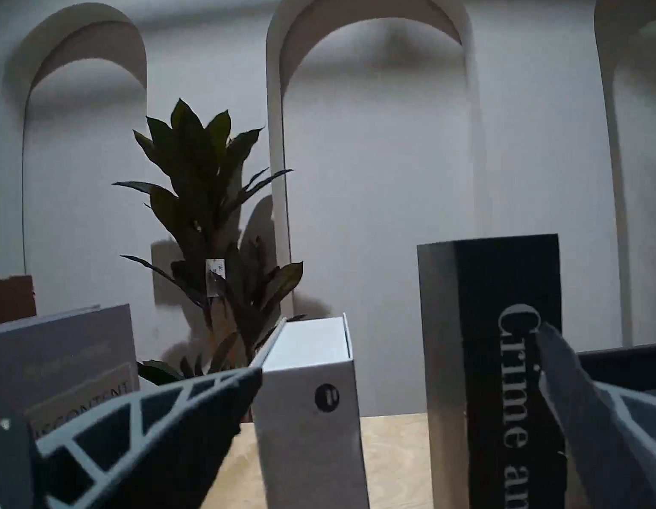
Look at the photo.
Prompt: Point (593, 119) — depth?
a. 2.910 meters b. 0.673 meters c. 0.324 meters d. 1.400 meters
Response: d

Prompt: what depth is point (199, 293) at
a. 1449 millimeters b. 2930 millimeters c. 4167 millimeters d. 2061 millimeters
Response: a

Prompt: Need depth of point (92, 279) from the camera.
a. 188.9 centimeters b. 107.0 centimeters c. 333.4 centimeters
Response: a

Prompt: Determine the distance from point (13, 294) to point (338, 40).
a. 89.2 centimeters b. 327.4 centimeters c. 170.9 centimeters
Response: c

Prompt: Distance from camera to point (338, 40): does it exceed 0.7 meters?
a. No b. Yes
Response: b

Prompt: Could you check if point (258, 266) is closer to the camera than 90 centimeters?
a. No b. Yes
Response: a

